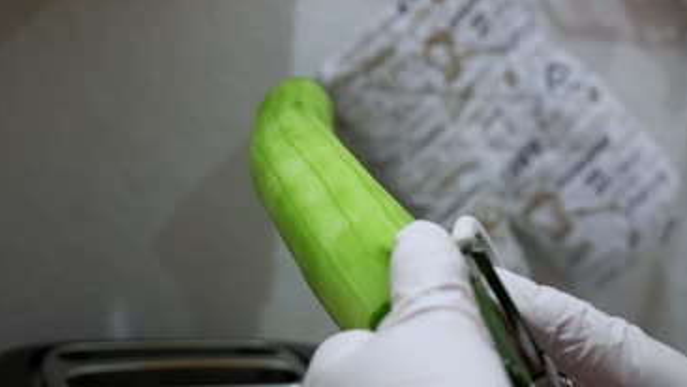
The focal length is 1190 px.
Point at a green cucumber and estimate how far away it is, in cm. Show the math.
Location: (325, 203)
Opposite edges: (276, 87), (374, 327)
Apparent span = √((374 − 276)² + (327 − 87)²) = 259 px
Physical span ≈ 13.0 cm
Depth = focal length × physical span ÷ apparent span = 1190 × 13.0 ÷ 259 = 59.7 cm
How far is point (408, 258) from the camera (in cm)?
53.3
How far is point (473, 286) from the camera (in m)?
0.537
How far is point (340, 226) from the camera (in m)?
0.574
